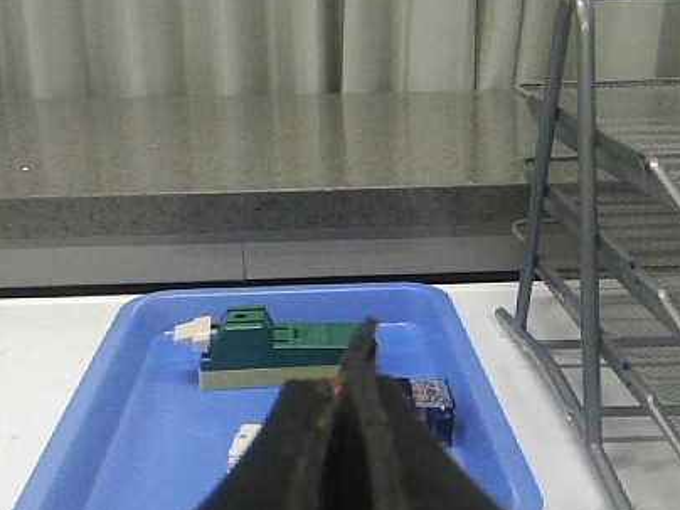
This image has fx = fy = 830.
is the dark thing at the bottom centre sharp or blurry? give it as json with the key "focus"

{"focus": "blurry"}

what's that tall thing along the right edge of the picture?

it's a grey metal rack with wire mesh shelves.

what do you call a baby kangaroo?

a joey

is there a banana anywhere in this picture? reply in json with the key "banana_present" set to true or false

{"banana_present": false}

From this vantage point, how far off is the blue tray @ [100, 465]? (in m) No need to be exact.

0.47

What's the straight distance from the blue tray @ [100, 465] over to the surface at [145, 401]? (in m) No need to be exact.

0.07

